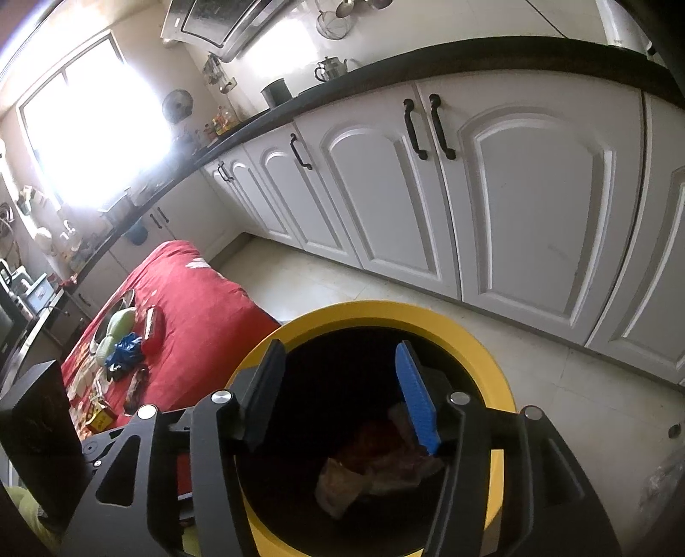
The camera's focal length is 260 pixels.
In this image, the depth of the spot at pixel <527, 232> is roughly 0.412m.
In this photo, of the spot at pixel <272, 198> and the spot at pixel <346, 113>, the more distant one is the spot at pixel <272, 198>.
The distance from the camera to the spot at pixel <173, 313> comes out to 0.335m.
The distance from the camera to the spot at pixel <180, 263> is 0.500m.
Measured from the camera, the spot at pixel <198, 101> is 1.668m away.
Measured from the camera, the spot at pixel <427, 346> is 0.240m away.
